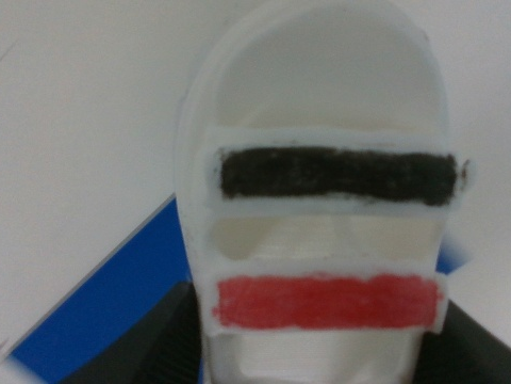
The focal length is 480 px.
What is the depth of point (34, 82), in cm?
19.4
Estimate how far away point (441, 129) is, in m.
0.187
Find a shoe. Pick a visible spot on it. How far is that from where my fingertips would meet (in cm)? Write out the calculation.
Where the fingertips would meet: pixel (297, 324), depth ≈ 11.9 cm
Shoe: pixel (323, 213), depth ≈ 8.8 cm
Ahead = object depth - fingertip depth = 8.8 - 11.9 = -3.1 cm
Right of the fingertips ≈ 0.3 cm
Down from the fingertips ≈ -2.9 cm
Distance = sqrt(ahead^2 + right^2 + down^2) = sqrt((-3.1)^2 + 0.3^2 + (-2.9)^2) = 4.3 cm
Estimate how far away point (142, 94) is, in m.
0.192
